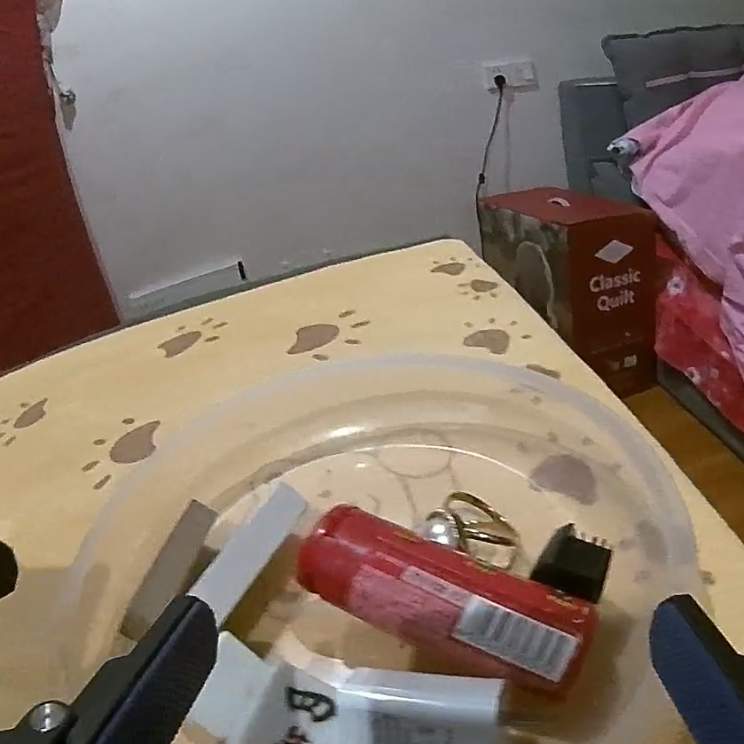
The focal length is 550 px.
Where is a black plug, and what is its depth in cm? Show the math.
Position in the image: (572, 565)
Edge pixels: (544, 548), (606, 579)
Size in the image = √((606 - 544)² + (579 - 548)²) = 69 px
Real size ≈ 2.1 cm
Depth = focal length · real size / size in the image = 550 · 2.1 / 69 = 16.7 cm
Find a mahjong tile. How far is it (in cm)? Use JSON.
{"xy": [279, 733], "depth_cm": 13.2}
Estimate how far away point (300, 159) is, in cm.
143.9
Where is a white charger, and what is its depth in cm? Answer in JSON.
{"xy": [434, 733], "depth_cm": 12.5}
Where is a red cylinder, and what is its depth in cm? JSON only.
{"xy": [443, 596], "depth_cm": 15.0}
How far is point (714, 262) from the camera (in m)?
1.08
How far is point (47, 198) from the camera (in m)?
1.09
